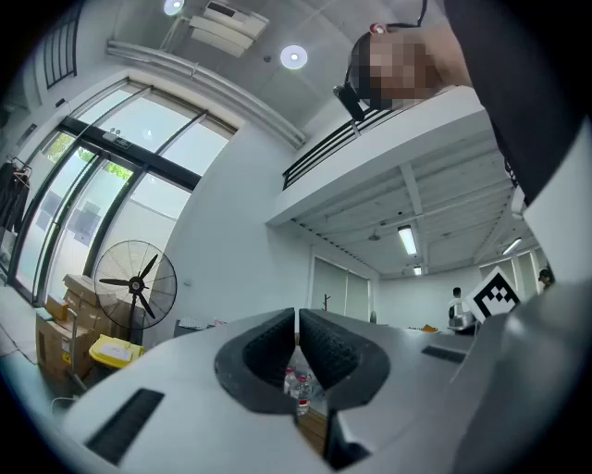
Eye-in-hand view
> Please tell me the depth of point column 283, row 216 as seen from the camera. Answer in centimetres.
234.3cm
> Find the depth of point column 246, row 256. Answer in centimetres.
226.0cm
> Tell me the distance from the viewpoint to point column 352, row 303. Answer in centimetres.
425.8cm
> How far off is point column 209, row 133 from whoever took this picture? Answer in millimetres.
2748mm
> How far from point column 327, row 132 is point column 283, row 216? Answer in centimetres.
258.1cm
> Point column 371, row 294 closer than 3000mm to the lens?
nope
